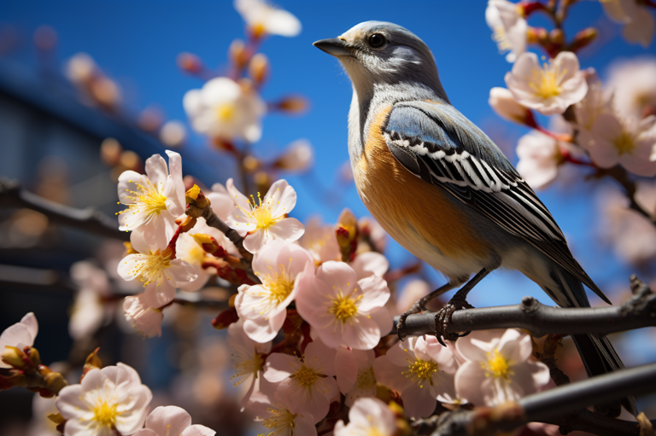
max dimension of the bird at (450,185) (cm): 15.0
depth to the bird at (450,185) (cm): 14.3
